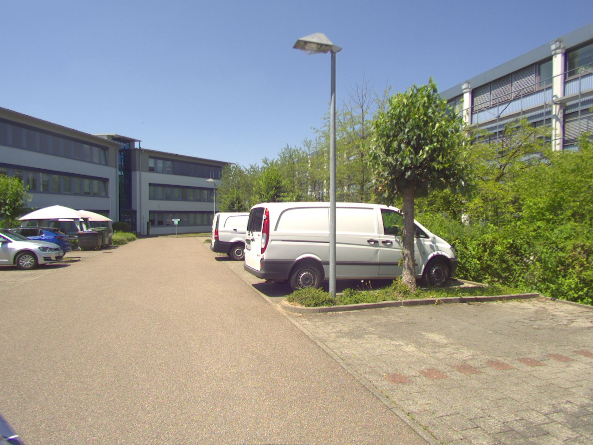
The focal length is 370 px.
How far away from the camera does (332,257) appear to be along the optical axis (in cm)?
648

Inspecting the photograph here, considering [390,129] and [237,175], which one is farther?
[237,175]

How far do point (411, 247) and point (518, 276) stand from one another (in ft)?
10.1

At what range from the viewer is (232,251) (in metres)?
14.4

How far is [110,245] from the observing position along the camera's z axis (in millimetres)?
23571

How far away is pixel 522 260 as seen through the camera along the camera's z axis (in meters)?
8.39

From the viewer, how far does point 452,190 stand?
22.8 ft

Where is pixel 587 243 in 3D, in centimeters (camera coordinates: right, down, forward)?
(525, 36, 704)

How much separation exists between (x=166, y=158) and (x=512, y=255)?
43.1 meters

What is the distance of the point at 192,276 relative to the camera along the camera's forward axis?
9992 mm

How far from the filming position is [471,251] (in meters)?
9.27

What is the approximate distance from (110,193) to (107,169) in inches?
96.7

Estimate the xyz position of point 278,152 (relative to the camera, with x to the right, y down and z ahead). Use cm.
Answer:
(-189, -707, 3846)

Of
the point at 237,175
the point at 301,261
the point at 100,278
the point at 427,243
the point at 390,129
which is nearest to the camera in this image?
the point at 390,129

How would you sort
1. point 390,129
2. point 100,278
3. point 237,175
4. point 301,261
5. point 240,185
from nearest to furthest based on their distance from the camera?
1. point 390,129
2. point 301,261
3. point 100,278
4. point 240,185
5. point 237,175

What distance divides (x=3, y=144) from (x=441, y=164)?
31415 millimetres

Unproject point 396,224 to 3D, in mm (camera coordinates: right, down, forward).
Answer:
(1836, 32, 6991)

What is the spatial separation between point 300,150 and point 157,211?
66.0 feet

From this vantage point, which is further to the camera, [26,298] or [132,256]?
[132,256]

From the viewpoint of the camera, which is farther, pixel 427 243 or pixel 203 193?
pixel 203 193

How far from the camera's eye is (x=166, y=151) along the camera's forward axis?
44250 mm

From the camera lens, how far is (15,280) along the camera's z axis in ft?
31.4

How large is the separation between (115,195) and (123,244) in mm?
15734
